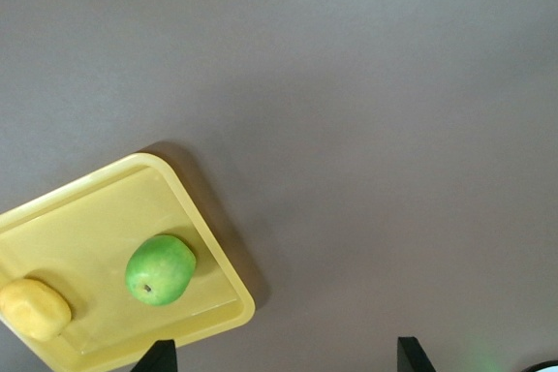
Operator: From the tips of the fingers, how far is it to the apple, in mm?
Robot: 309 mm.
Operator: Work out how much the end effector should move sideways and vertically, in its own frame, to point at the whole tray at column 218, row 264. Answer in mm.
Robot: 111 mm to the left, then 54 mm down.
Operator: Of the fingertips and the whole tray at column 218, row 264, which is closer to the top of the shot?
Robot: The whole tray at column 218, row 264.
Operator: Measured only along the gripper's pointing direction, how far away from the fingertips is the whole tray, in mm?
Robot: 333 mm.
